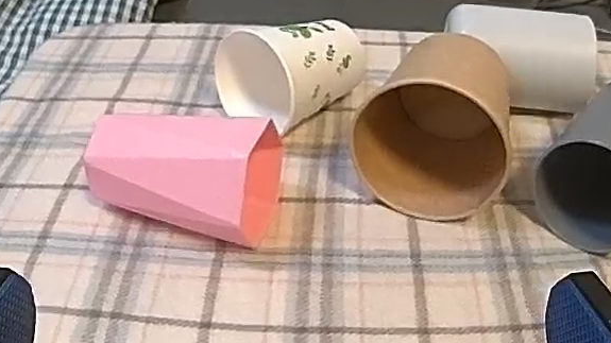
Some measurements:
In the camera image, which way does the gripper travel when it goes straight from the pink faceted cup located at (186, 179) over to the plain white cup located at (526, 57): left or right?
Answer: right
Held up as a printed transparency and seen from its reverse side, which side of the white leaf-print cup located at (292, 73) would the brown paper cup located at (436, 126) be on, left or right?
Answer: left
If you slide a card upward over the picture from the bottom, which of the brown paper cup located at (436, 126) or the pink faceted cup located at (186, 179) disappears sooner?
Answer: the pink faceted cup
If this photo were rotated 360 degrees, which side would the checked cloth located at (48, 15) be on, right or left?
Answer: left
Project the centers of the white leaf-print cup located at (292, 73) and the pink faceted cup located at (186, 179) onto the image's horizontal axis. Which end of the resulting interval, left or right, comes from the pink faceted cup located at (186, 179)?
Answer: left
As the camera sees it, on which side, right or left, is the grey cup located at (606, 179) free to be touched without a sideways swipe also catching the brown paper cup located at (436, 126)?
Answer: right
